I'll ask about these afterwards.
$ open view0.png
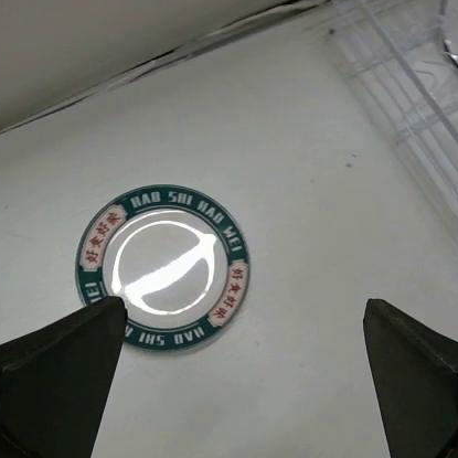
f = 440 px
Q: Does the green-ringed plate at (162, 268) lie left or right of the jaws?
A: Left.
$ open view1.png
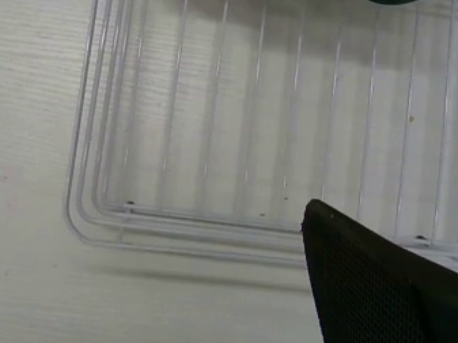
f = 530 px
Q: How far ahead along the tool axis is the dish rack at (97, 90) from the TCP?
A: 220 millimetres in the pointing direction.
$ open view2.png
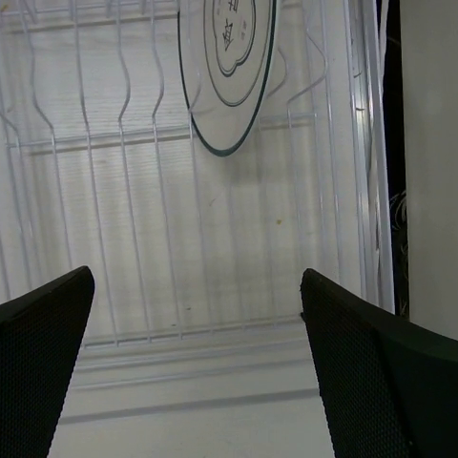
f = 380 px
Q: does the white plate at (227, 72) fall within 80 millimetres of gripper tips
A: No.
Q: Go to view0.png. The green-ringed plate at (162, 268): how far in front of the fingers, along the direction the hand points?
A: Approximately 211 millimetres.
